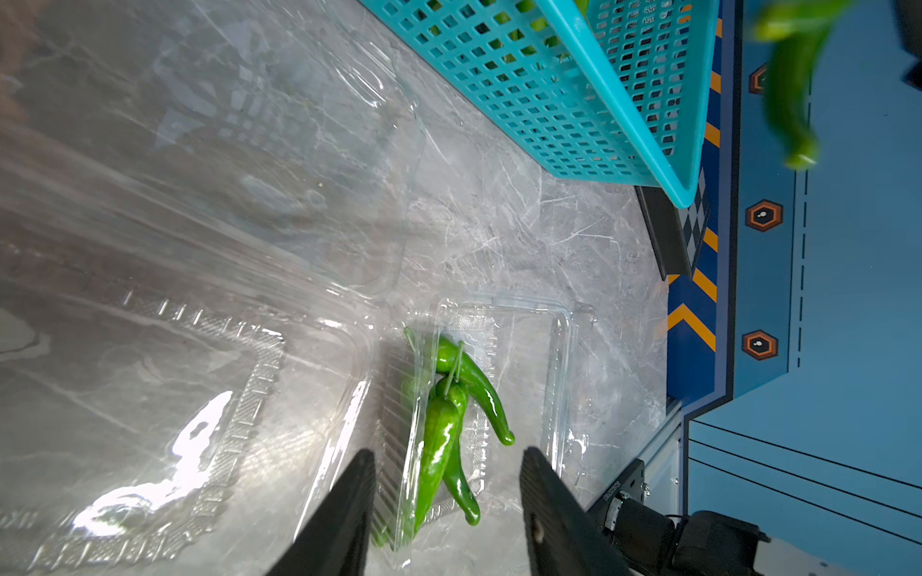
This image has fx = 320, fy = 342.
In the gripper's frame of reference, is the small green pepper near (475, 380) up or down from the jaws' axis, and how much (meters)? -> The gripper should go 0.071 meters down.
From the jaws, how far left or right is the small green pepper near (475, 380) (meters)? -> Roughly 0.016 meters right.
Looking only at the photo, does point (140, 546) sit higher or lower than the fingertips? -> Point (140, 546) is lower in the photo.
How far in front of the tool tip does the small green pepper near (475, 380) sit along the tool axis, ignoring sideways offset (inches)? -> About 4.3 inches along the axis.
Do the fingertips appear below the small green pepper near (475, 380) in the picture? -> Yes.
